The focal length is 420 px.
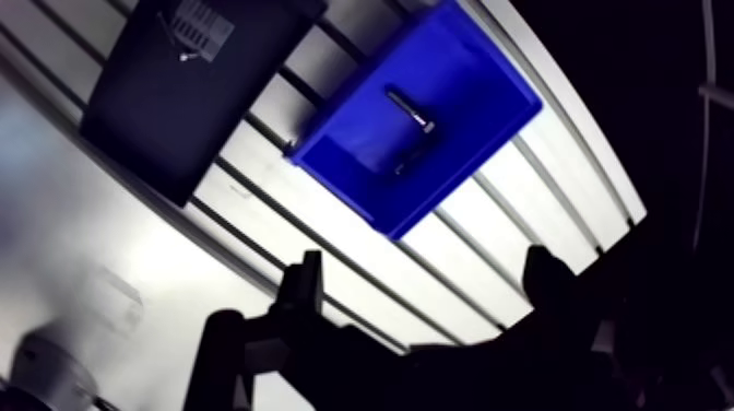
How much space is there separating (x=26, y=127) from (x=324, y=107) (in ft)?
1.011

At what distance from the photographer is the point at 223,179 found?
371 millimetres

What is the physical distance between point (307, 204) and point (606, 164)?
0.984 ft

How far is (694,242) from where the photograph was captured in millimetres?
1552

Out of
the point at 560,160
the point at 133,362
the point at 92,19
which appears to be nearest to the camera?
the point at 92,19

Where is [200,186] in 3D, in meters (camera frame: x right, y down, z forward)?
(-0.140, -0.022, 0.374)

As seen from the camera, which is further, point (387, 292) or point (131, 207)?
point (387, 292)

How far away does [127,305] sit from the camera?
430 millimetres

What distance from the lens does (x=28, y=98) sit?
312 mm

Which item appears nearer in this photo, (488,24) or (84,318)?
(488,24)

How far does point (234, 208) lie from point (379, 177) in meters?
0.139

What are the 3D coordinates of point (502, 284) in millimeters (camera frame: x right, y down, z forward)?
(167, 82, 435)

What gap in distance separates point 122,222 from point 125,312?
5.09 inches

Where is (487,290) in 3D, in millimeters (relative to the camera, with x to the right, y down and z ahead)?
(150, 88, 438)

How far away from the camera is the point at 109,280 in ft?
1.356

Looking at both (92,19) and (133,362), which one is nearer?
(92,19)

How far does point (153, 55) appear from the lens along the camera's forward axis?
12.05 inches

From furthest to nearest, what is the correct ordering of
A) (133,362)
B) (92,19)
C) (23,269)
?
(133,362), (23,269), (92,19)

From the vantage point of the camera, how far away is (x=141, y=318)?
0.440 m

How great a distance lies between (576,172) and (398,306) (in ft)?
0.768

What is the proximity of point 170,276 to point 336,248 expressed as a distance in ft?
0.585

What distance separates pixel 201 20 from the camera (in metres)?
0.295

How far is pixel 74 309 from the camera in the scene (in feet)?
1.440
